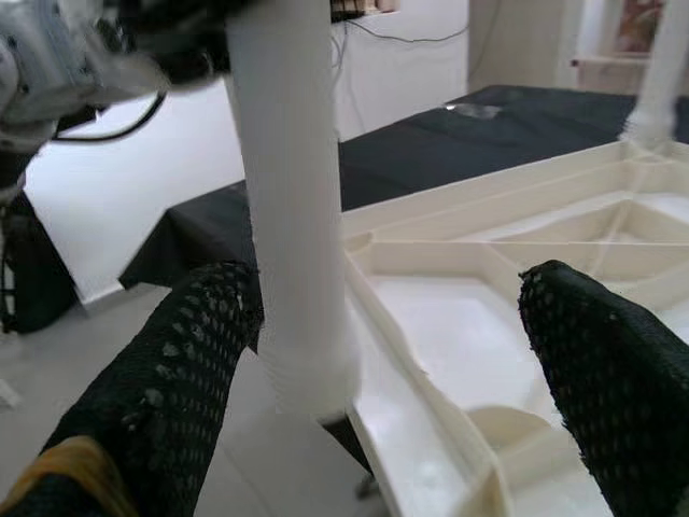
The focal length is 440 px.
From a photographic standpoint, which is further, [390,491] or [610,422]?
[390,491]

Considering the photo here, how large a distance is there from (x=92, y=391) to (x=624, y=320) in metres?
0.082

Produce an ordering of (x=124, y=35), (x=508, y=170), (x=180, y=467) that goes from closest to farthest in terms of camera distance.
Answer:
(x=180, y=467) < (x=124, y=35) < (x=508, y=170)

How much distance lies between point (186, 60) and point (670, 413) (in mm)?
155

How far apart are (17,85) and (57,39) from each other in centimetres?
3.5

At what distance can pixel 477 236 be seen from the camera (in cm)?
43.5

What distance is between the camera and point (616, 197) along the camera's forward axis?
0.467 metres

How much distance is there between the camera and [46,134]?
251 mm

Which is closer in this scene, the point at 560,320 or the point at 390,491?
the point at 560,320

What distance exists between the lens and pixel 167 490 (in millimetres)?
61

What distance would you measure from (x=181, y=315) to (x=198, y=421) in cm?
1.8

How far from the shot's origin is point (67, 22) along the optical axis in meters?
0.206

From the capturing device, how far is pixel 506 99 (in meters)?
0.876

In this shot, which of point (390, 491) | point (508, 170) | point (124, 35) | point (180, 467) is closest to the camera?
point (180, 467)

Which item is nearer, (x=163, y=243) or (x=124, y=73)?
(x=124, y=73)

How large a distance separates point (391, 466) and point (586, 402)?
169mm

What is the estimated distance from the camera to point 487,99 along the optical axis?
0.889 metres

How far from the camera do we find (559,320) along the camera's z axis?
0.084 meters

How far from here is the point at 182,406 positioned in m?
0.065

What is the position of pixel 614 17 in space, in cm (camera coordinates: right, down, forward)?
(69.2, -61.5, 111.5)

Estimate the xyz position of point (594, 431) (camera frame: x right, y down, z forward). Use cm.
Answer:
(4.2, 2.9, 7.3)

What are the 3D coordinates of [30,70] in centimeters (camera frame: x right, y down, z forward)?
(-15.9, -9.4, 21.8)

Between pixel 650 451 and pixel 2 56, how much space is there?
0.292m
